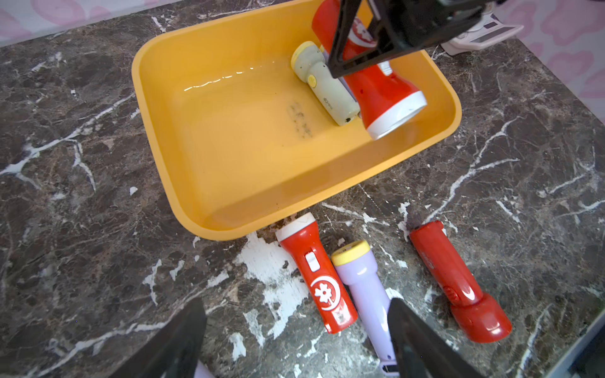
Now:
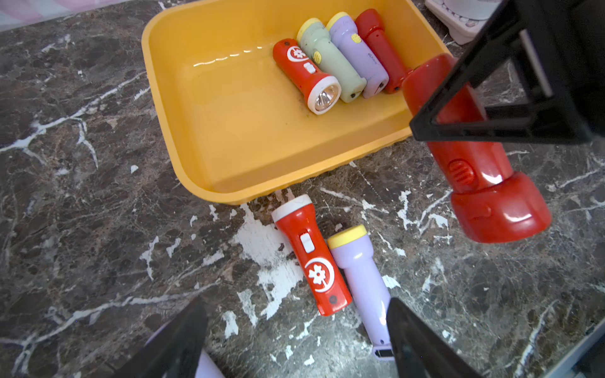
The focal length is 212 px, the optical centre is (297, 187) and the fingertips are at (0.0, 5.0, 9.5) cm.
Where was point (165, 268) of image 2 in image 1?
[169, 292]
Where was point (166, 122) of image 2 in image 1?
[159, 152]
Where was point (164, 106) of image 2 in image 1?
[156, 135]
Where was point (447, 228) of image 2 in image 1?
[446, 237]
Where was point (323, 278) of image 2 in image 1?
[329, 296]
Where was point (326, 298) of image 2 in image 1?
[333, 316]
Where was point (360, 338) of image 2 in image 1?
[366, 352]
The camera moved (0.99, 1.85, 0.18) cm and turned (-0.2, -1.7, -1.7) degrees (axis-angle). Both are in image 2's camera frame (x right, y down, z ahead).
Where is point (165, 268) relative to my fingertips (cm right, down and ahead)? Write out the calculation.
Same point in image 1: (169, 292)
Lens distortion: small, but non-square pixels can throw off triangulation
Depth by eye ≈ 23.5 cm
Right of the camera ≈ -14.6 cm
Down from the camera ≈ 8.4 cm
From the fingertips = (right, down, depth) - fingertips = (-14.6, 8.4, 23.5) - (0.0, 5.0, 9.5) = (-14.6, 3.4, 14.0) cm
Between the fingers? no
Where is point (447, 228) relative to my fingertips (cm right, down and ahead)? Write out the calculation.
Same point in image 1: (446, 237)
Lens distortion: small
Without the rotation = (446, 237) rotated by (0.2, 1.7, 1.7) degrees = (454, 242)
Parallax in y = 242 - 228 = 14 px
Pixels from centre = 242 - 187 = 55 px
Depth = (focal length · move down - pixels from centre · move ahead) / parallax = (212 · 1.85 - 55 · 0.18) / 14 = (392.2 - 9.9) / 14 = 382.3 / 14 = 27.3 cm
Right of the camera ≈ 19.4 cm
Down from the camera ≈ 4.9 cm
From the fingertips = (right, down, depth) - fingertips = (19.4, 4.9, 27.3) - (0.0, 5.0, 9.5) = (19.4, -0.1, 17.8) cm
Between the fingers? no
